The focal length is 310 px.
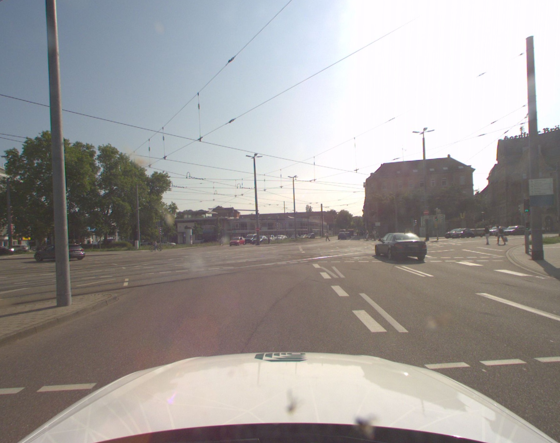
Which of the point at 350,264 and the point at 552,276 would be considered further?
the point at 350,264

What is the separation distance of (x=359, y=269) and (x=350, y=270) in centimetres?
57

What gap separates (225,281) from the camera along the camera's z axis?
10.3 m

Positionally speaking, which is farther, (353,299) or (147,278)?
(147,278)

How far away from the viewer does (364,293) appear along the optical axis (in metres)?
7.97

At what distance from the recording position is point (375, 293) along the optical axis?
807cm

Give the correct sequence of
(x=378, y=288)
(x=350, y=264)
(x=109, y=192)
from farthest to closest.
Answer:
(x=109, y=192) → (x=350, y=264) → (x=378, y=288)

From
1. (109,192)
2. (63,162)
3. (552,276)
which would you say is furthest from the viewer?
(109,192)

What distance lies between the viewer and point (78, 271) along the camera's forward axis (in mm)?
15728

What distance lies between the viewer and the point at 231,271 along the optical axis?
12.8 m

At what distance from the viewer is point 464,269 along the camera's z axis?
12.4m

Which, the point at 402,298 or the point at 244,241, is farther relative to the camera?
the point at 244,241

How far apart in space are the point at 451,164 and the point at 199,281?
278 ft

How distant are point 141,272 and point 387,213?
68874 mm

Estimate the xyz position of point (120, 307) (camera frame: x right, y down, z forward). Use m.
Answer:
(-3.50, 1.86, 6.65)

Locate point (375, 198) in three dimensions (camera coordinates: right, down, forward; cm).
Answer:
(2316, -527, 7572)

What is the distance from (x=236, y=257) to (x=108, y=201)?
149 feet

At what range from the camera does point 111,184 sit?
54.2 metres

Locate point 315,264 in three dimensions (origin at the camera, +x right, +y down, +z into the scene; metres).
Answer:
(1.67, 2.06, 14.74)

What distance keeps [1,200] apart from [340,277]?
58767mm

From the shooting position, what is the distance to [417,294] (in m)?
7.69

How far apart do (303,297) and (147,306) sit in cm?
364

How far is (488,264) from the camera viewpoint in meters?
13.9
